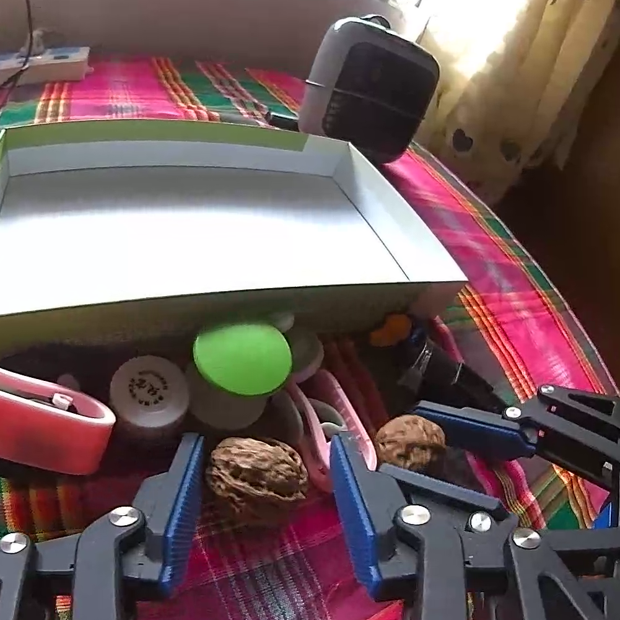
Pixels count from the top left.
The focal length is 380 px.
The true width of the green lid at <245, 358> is 32 mm.
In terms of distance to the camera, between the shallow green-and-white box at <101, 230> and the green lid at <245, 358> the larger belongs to the shallow green-and-white box.
